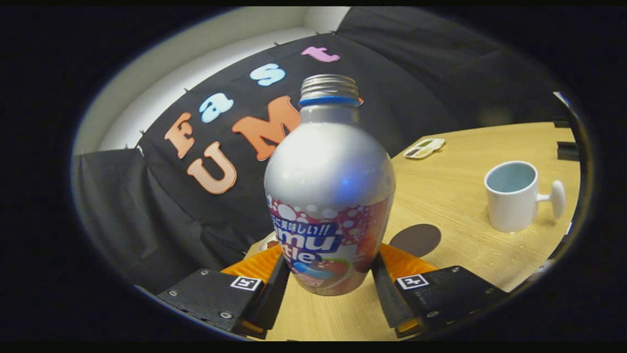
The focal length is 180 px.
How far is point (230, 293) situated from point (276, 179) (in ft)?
0.22

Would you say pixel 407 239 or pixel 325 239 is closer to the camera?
pixel 325 239

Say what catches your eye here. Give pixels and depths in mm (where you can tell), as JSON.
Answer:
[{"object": "coaster", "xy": [415, 238]}, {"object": "bottle", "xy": [329, 196], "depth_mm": 68}, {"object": "table", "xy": [462, 196]}, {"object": "cup", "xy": [510, 196]}]

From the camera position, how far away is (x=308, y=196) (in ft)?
0.23

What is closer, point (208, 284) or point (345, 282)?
point (208, 284)

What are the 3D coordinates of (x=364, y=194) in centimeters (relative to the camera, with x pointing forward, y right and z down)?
(7.0, 2.1, 0.8)

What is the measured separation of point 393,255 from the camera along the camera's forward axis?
100mm

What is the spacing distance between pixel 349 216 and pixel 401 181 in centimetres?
41.1

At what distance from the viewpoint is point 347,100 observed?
0.249 feet

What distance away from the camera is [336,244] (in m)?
0.08

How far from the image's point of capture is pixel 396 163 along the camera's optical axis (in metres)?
0.55

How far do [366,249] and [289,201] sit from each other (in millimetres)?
53

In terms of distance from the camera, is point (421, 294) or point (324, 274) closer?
point (421, 294)

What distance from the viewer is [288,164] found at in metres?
0.07

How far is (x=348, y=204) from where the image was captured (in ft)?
0.23

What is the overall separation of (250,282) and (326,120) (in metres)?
0.10

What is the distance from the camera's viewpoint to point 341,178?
0.07 m

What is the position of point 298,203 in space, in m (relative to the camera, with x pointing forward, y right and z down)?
(0.072, -0.006, 0.013)
